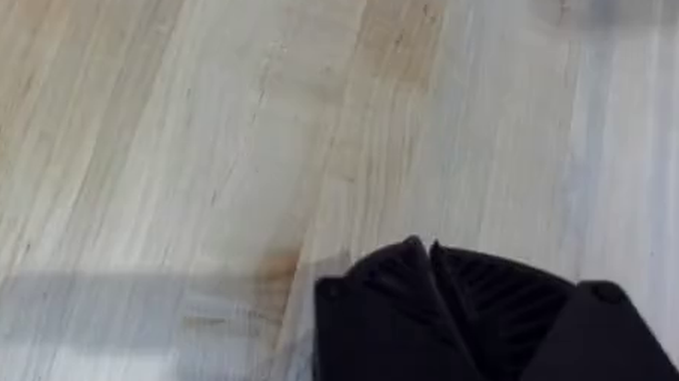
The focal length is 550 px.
Q: How far away does point x=23, y=284 sit from the point where this was shot in centimetres? Round it.
A: Point x=23, y=284 is at a depth of 22 cm.
Q: How far away does point x=637, y=53 sit from the point where this was shot in centimetres? Round it.
A: Point x=637, y=53 is at a depth of 36 cm.
Q: How far away does point x=295, y=321 sit from the point where this was shot in centimetres? Round it.
A: Point x=295, y=321 is at a depth of 26 cm.
Q: How far away does point x=53, y=53 sit from the point where this was shot in centimetres? Round it.
A: Point x=53, y=53 is at a depth of 25 cm.
Q: How far away does point x=540, y=123 sit from the point where this was shot in centimetres? Round it.
A: Point x=540, y=123 is at a depth of 33 cm.
Q: How far away does point x=329, y=260 sit from the point where this was shot in centimetres? Round it.
A: Point x=329, y=260 is at a depth of 27 cm.
Q: Measure how far point x=637, y=53 and point x=23, y=284 are from each other. Report lengths in centimetres. Round it.
A: A string stretched from point x=637, y=53 to point x=23, y=284 would measure 37 cm.
